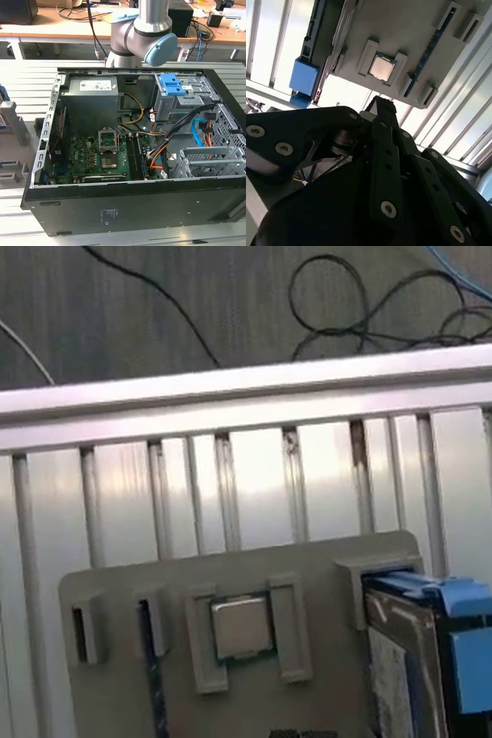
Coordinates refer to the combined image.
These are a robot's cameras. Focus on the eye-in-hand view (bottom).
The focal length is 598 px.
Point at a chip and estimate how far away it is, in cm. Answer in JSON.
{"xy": [239, 629], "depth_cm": 33.1}
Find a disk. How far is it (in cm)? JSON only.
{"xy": [423, 679], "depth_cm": 21.2}
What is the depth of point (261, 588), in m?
0.338
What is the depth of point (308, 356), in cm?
120.1
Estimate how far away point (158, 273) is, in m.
1.200
